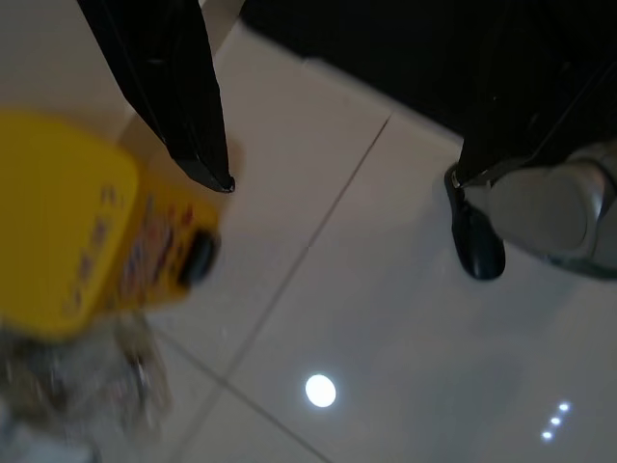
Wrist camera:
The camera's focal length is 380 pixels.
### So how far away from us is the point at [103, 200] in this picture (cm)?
About 39.4 centimeters.

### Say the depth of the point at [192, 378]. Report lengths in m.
About 0.660 meters.

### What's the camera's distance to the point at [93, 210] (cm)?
About 39.6 centimeters.

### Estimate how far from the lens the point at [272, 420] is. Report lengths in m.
About 0.645 meters.

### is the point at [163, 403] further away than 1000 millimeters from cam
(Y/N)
N.

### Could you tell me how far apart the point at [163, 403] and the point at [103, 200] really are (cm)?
About 41.5 centimeters.

